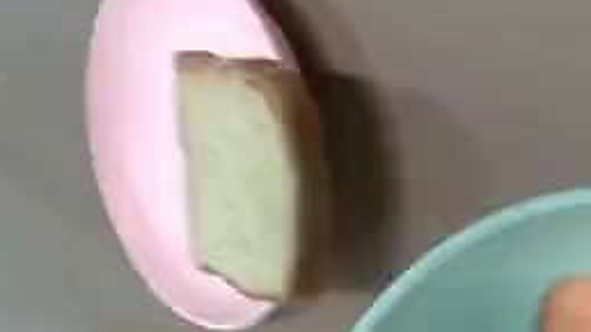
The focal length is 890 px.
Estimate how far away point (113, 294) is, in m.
0.624
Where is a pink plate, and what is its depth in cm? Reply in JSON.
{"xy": [168, 3], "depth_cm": 47.1}
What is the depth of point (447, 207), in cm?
37.4
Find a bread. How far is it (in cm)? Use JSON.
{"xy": [246, 111], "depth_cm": 37.9}
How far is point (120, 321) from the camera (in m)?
0.623
